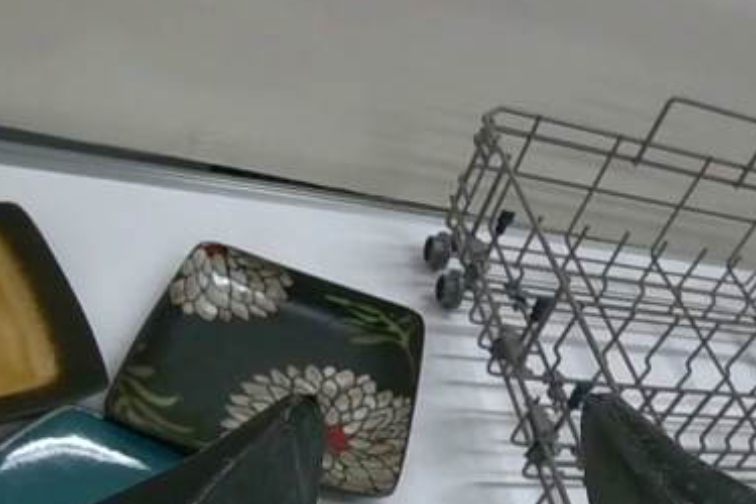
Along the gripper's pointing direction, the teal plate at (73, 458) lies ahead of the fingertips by 135 mm.
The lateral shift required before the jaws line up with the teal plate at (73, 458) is 220 mm left.
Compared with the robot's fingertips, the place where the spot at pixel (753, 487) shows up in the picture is lower.
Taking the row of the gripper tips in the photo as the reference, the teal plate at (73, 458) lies below it.
